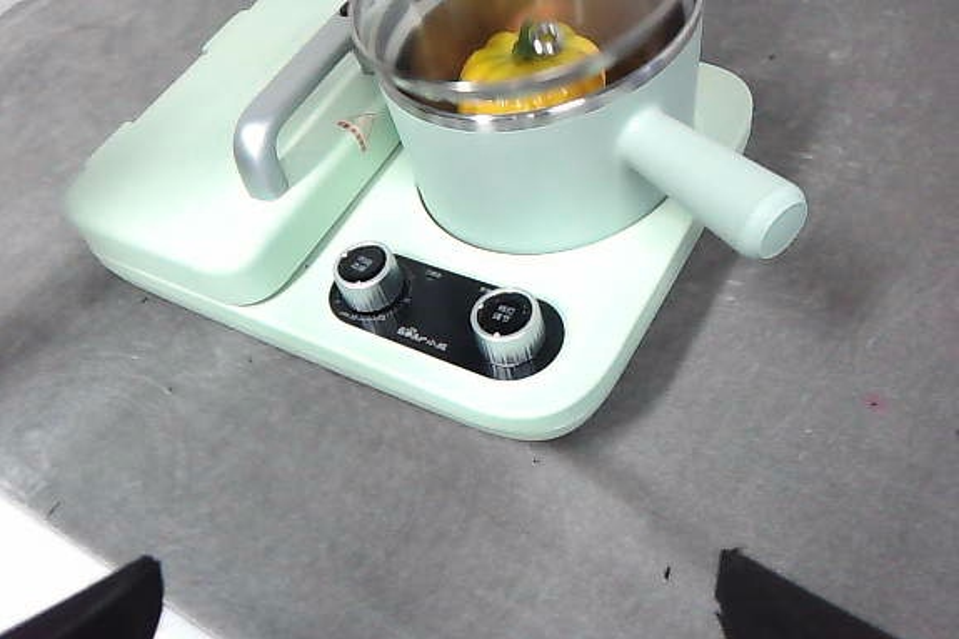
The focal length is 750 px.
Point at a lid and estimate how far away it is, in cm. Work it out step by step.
Pixel: (556, 45)
Edge pixels: (366, 56), (651, 56)
Size in the image = 651 − 366 = 285 px
Real size ≈ 13.3 cm
Distance from the camera = focal length × real size / size in the image = 750 × 13.3 / 285 = 35.0 cm
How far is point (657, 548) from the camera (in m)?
0.349
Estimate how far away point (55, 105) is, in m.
0.691
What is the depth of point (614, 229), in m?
0.380
